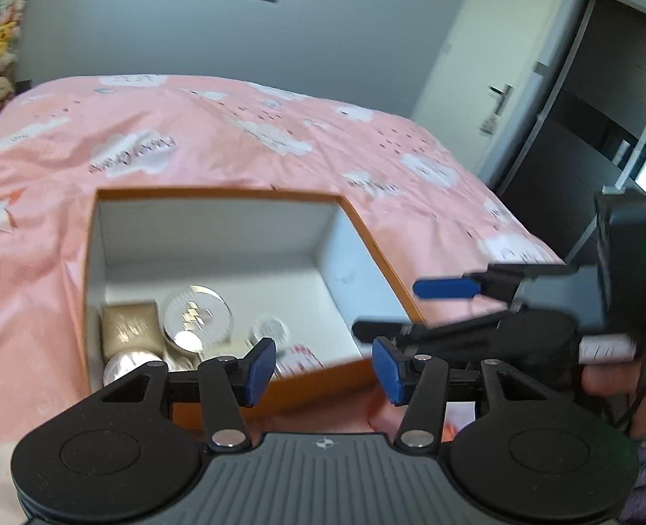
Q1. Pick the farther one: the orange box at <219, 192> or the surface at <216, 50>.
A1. The surface at <216, 50>.

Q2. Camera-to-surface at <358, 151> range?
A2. 91.6cm.

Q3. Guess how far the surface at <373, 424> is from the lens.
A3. 31.4cm.

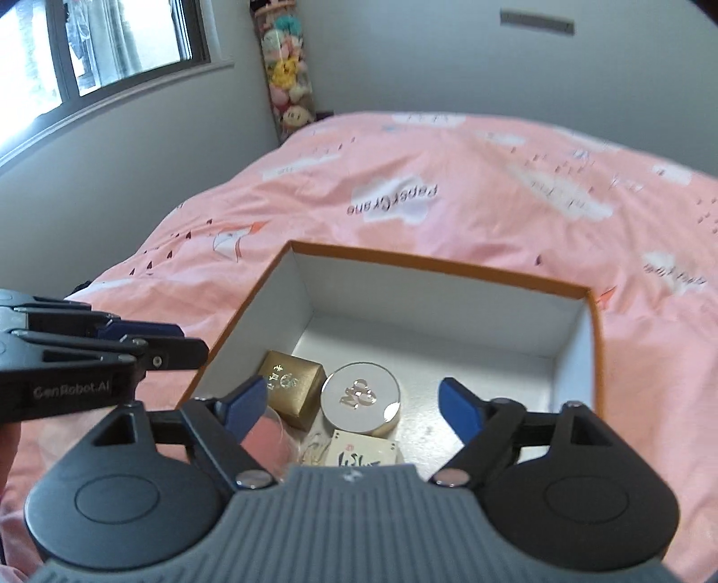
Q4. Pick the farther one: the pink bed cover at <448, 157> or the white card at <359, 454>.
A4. The pink bed cover.

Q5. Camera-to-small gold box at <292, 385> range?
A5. 30.3cm.

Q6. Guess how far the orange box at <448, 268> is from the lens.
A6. 28.7cm.

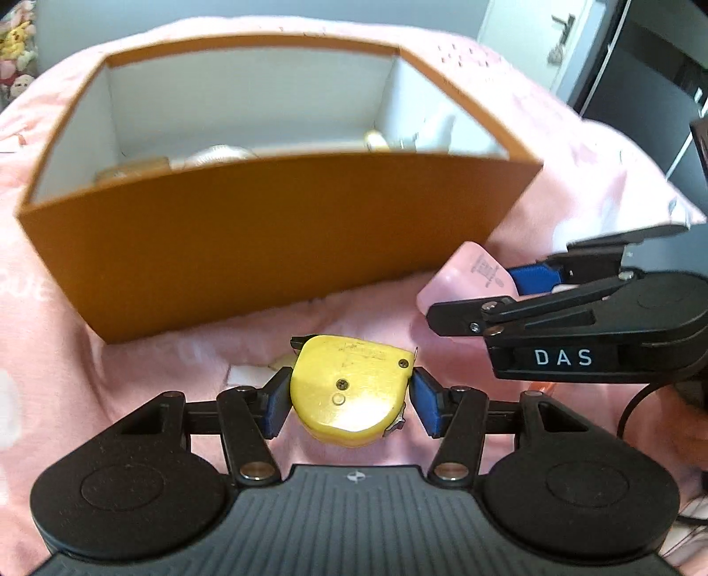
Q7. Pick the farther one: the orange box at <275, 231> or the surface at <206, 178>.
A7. The orange box at <275, 231>.

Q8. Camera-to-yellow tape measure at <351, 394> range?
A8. 13.0cm.

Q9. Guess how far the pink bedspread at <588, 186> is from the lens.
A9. 22.9cm.

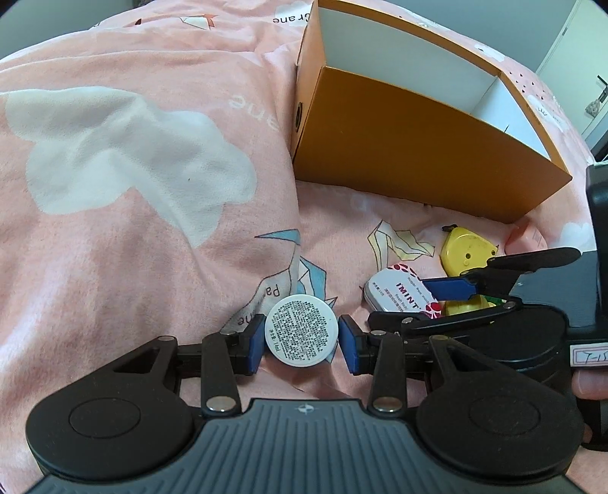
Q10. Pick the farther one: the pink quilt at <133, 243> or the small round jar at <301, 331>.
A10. The small round jar.

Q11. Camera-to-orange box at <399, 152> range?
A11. 21.1cm.

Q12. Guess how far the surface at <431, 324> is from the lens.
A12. 13.9cm.

